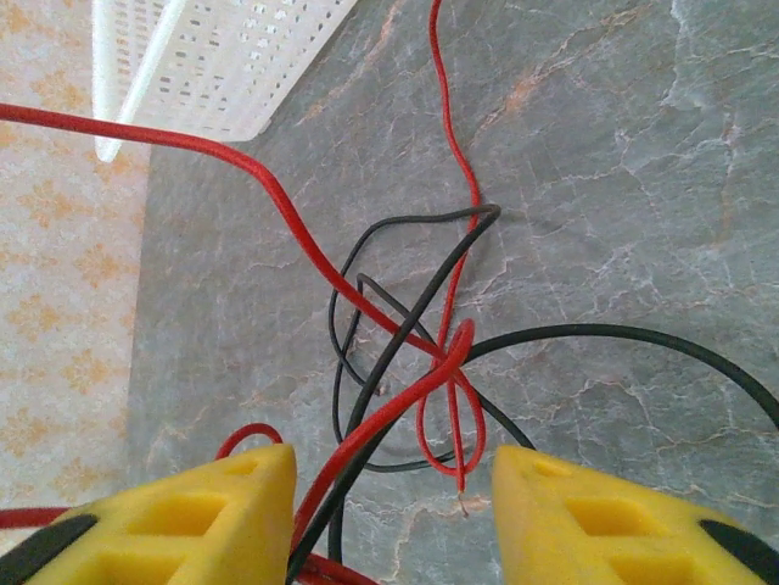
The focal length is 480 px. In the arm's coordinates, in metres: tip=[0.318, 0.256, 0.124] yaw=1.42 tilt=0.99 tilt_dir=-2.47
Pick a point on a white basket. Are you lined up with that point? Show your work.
White basket: at (201, 67)
Going straight down, the gripper lands at: (624, 421)
Error right in the picture ≈ -0.187 m
Error up in the picture ≈ 0.187 m
Picture right, in the arm's axes = (cos(yaw), sin(yaw)) = (cos(1.42), sin(1.42)) = (0.150, 0.989)
Picture up, in the arm's axes = (-sin(yaw), cos(yaw)) = (-0.989, 0.150)
Move = error right × picture right + error up × picture up = -0.187 × (0.150, 0.989) + 0.187 × (-0.989, 0.150) = (-0.213, -0.157) m
New position = tip + move = (0.318, 0.256) + (-0.213, -0.157) = (0.105, 0.099) m
Length of the move = √((-0.213)² + (-0.157)²) = 0.265 m
Lined up (within 0.02 m)? 0.265 ≥ 0.02, so no
